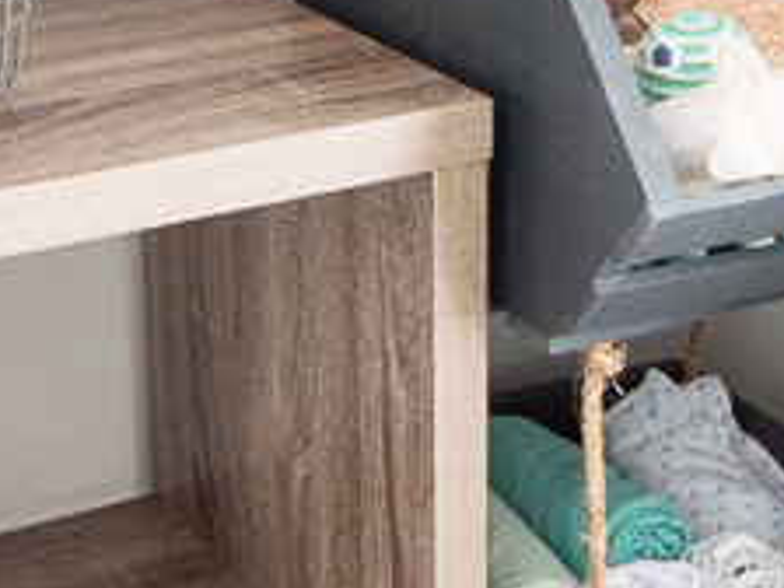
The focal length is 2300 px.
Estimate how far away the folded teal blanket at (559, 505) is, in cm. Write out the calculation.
Opposite edges: (487, 432), (685, 555)
Actual size ~ 15.4 cm
Apparent size = sqrt((685 - 487)**2 + (555 - 432)**2) = 233 px
Depth = focal length * actual size / apparent size = 2300 * 15.4 / 233 = 152.0 cm
